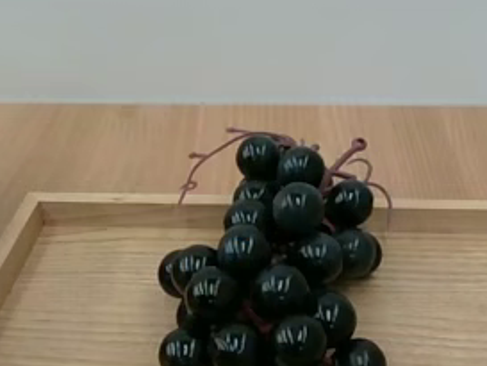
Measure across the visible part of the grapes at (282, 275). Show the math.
Real size ≈ 8.8 cm
Endpoints: (157, 274), (364, 276)
Size in the image = √((364 − 157)² + (276 − 274)²) = 207 px
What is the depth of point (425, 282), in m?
0.315
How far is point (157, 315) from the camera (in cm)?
29.9
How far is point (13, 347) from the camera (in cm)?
28.4
